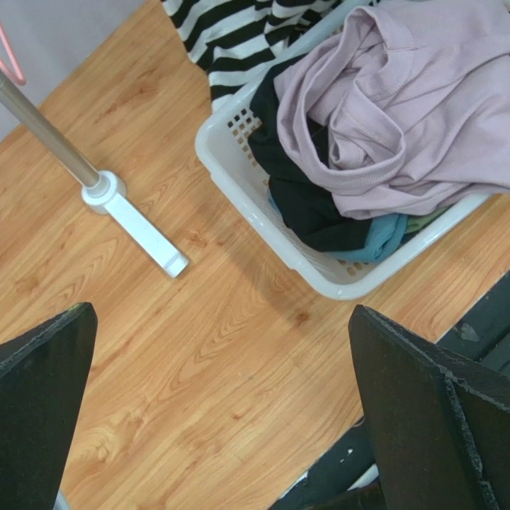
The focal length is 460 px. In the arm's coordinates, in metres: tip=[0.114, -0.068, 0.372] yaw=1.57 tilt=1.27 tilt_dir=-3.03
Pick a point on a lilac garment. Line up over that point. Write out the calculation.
Lilac garment: pixel (414, 83)
Going straight down, the gripper lands at: (344, 401)
Error right in the image ≈ 0.097 m
Error up in the image ≈ 0.255 m
Image right, in the arm's axes = (cos(yaw), sin(yaw)) = (cos(1.57), sin(1.57)) = (0.001, 1.000)
Image up, in the arm's axes = (-sin(yaw), cos(yaw)) = (-1.000, 0.001)
Move = error right × image right + error up × image up = 0.097 × (0.001, 1.000) + 0.255 × (-1.000, 0.001) = (-0.255, 0.097) m
New position = tip + move = (0.114, -0.068) + (-0.255, 0.097) = (-0.141, 0.029) m
Distance to move = √((-0.255)² + 0.097²) = 0.273 m
Already lined up (within 0.02 m)? 0.273 ≥ 0.02, so no
